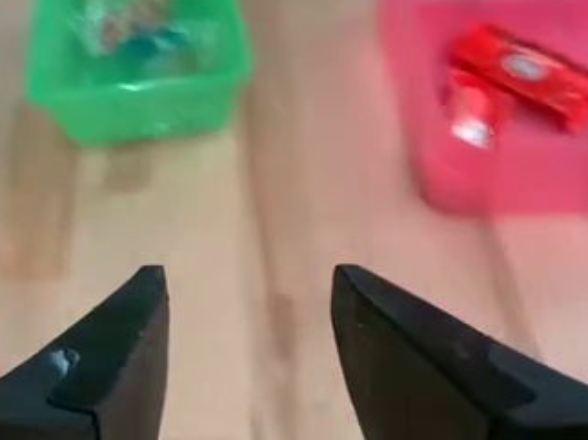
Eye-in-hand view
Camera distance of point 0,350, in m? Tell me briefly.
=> Along the camera's viewing axis, point 0,350 is 0.265 m out.
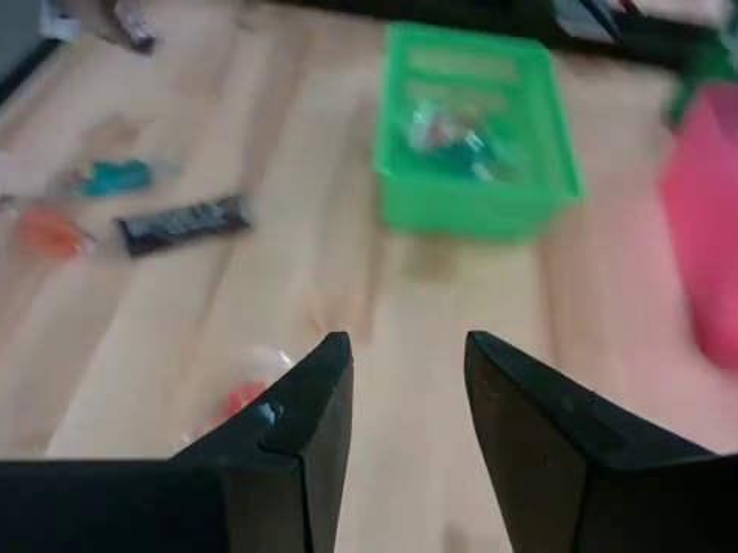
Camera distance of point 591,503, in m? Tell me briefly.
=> Along the camera's viewing axis, point 591,503 is 0.060 m out.
